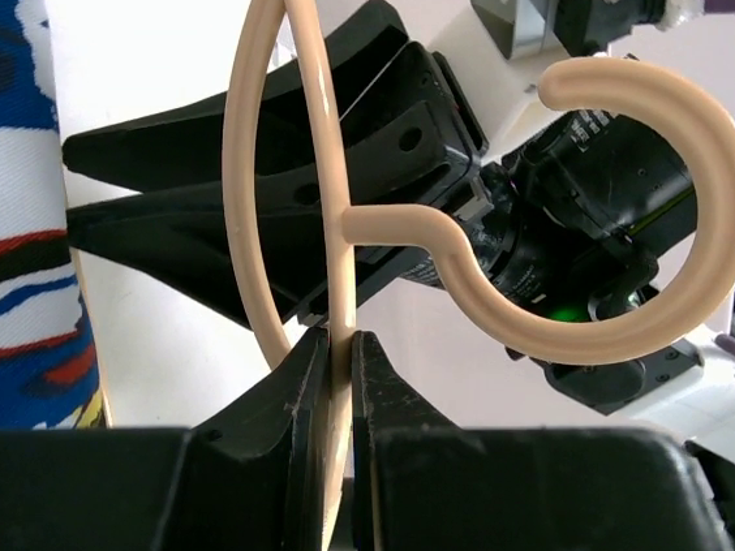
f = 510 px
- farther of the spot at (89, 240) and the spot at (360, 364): spot at (89, 240)
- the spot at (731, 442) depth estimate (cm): 30
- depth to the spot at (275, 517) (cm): 6
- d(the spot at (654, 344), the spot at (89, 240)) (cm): 16
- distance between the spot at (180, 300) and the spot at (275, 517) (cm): 24
